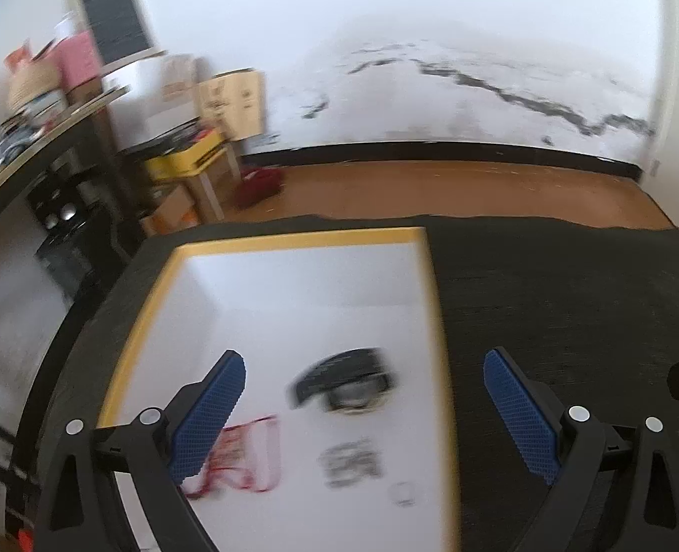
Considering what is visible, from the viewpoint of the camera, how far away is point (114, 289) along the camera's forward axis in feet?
1.390

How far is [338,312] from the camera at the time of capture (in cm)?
33.4

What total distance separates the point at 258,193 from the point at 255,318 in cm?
115.3

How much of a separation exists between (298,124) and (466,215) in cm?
94.3

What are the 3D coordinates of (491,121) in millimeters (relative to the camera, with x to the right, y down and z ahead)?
(741, -765, 1232)

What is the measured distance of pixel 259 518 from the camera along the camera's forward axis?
0.194 m

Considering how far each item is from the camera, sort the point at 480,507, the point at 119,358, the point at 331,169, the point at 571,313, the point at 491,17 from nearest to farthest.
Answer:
the point at 480,507 → the point at 571,313 → the point at 119,358 → the point at 491,17 → the point at 331,169

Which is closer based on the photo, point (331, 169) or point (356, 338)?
point (356, 338)

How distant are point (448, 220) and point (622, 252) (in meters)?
0.300

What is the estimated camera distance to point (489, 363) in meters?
0.102

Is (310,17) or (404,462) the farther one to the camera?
(310,17)

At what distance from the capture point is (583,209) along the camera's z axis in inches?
41.46

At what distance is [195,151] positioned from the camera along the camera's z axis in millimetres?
1044

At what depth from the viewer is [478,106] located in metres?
1.198

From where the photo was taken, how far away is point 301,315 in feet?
1.113

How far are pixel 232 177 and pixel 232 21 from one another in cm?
81.5

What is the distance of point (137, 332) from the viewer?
8.54 inches

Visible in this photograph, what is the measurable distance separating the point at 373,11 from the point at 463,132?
74.2 cm

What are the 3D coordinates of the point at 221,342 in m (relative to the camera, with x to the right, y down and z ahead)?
(-0.136, 0.076, 0.326)

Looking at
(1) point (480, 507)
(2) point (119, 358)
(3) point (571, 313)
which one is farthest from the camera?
(2) point (119, 358)

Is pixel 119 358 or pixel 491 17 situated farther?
pixel 491 17

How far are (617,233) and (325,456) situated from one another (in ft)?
1.789

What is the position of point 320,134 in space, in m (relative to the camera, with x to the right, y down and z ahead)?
(-0.106, -0.723, 1.450)
